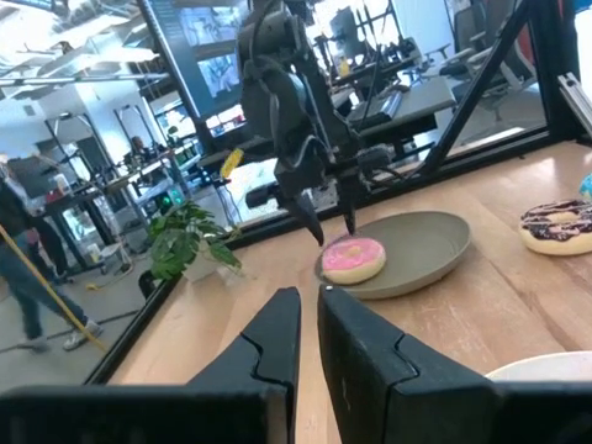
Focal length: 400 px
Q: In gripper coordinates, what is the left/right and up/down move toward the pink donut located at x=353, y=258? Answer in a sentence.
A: To line the gripper up with the pink donut located at x=353, y=258 in its own frame, it should move 9.6 centimeters right and 15.3 centimeters down.
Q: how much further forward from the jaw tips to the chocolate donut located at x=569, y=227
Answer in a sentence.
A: The forward distance from the fingertips along the gripper's pointing direction to the chocolate donut located at x=569, y=227 is 26.7 centimeters.
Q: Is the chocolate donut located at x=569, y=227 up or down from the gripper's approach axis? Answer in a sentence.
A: In the gripper's frame, pointing straight at the chocolate donut located at x=569, y=227 requires the gripper to move down.
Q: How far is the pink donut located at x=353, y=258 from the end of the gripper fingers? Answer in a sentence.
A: The pink donut located at x=353, y=258 lies roughly 40.3 centimeters from the fingertips.
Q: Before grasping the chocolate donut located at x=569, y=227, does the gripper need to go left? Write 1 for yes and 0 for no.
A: 0
